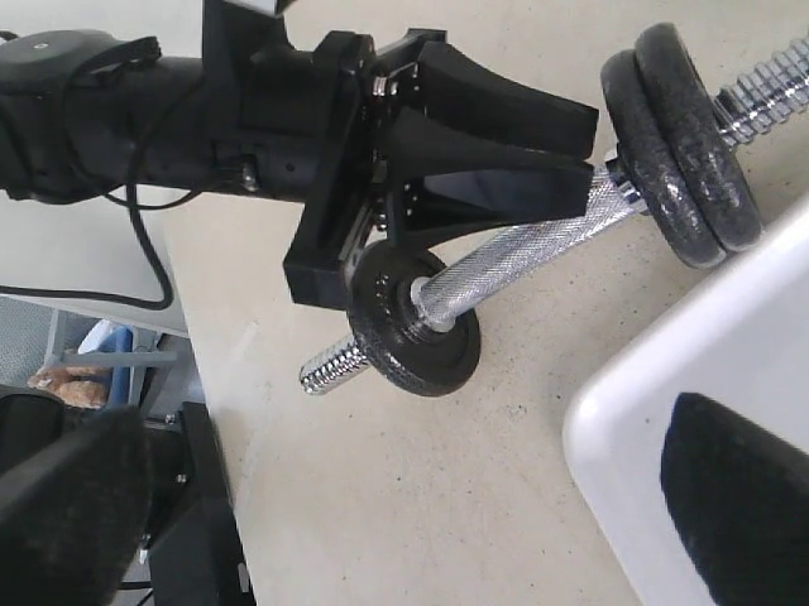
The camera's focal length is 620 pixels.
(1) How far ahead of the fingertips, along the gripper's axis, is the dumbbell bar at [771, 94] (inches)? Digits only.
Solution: 4.3
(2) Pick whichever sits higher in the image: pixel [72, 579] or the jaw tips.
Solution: The jaw tips
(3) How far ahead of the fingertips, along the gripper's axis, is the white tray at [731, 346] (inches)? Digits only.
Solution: 5.1
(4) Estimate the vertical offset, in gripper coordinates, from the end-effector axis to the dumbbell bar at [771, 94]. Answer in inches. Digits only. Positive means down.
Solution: -2.3
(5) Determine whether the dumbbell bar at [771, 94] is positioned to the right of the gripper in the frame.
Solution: Yep
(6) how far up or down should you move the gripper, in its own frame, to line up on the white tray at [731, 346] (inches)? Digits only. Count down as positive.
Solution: 1.7
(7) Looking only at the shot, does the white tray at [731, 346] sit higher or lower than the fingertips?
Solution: Higher
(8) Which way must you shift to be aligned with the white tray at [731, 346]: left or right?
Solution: right
